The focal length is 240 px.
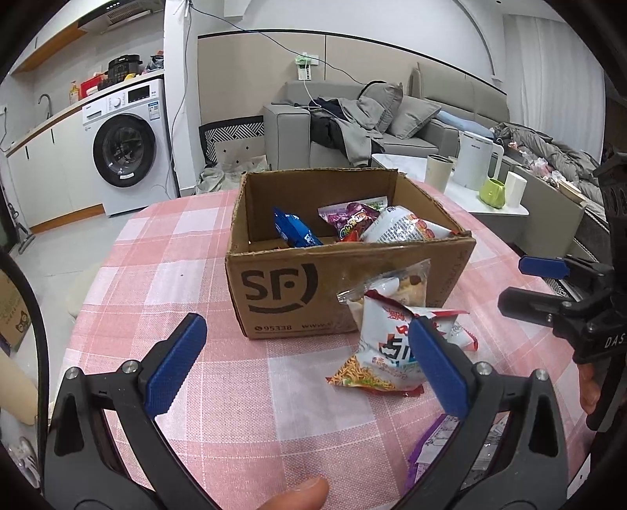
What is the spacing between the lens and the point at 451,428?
125mm

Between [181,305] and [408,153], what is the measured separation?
5.317ft

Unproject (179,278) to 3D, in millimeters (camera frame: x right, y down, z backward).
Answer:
(-168, 42, -283)

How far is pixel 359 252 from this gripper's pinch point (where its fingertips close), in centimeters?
5.9

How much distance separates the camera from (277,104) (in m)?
1.582

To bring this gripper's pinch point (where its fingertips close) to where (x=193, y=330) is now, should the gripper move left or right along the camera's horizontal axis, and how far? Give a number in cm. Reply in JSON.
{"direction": "left", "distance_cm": 5.0}

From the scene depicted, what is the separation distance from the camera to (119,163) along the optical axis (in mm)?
1202

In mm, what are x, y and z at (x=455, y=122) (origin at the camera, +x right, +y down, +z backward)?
(1248, -1049, -1571)

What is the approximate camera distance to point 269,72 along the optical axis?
158.7 centimetres

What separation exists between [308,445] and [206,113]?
215.7 centimetres

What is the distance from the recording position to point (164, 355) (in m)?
0.071

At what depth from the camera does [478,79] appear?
191.0 centimetres

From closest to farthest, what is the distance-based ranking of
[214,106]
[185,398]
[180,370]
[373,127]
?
[180,370], [185,398], [373,127], [214,106]

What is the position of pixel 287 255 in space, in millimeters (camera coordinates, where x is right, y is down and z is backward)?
(-14, 6, -159)

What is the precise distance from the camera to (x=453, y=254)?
7.30 inches

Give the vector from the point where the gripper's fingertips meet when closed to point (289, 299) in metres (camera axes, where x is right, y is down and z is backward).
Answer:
(-0.014, 0.007, -0.055)

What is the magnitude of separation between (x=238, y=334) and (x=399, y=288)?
0.523 feet

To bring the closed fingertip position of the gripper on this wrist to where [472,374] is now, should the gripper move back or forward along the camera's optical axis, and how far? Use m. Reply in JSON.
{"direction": "back", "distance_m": 0.072}

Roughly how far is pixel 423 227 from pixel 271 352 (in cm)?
18.3

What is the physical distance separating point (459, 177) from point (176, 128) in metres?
1.590

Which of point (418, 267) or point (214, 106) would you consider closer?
point (418, 267)

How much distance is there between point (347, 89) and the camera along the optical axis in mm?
1685

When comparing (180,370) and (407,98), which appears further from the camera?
(407,98)

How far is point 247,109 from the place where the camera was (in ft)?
5.704

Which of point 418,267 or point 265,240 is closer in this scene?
point 418,267

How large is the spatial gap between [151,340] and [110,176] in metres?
1.599

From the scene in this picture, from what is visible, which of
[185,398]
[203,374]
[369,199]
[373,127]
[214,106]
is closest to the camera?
[185,398]
